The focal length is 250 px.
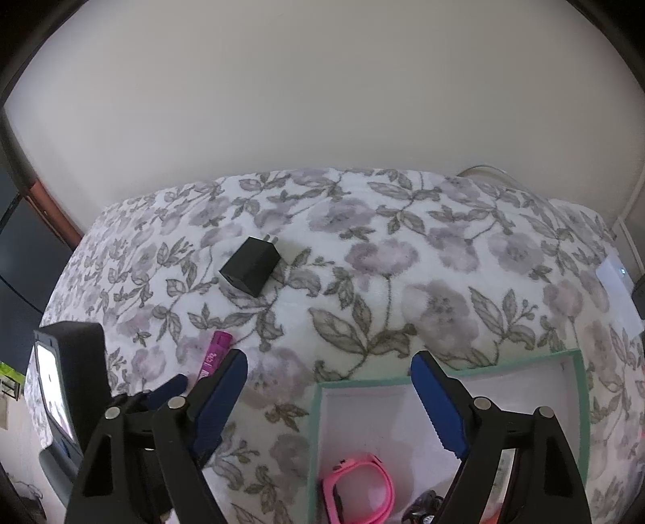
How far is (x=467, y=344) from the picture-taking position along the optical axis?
0.187 meters

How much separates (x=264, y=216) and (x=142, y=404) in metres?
0.267

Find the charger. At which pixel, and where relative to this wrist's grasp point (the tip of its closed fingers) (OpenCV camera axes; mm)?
(252,266), offset (-74, -53, 106)

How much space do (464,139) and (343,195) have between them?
20.4 cm

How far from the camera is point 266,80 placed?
266 millimetres

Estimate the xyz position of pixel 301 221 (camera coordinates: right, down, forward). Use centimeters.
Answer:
(-3.1, -7.7, 29.6)

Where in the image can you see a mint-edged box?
(581,387)

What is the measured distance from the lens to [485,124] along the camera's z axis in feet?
0.796

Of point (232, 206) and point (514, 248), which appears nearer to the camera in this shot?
point (514, 248)

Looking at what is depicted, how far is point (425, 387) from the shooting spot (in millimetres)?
91

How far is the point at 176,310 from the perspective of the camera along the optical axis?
0.262 metres

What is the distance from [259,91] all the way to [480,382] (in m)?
0.454

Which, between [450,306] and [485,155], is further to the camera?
[485,155]

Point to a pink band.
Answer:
(359, 490)

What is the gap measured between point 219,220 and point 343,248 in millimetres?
200

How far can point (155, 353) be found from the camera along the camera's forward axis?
0.775ft

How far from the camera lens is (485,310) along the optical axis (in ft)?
0.650

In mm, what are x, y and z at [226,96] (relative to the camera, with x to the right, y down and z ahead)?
(-162, -305, 293)

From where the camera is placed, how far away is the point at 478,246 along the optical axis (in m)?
0.235

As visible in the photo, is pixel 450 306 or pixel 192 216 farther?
pixel 192 216
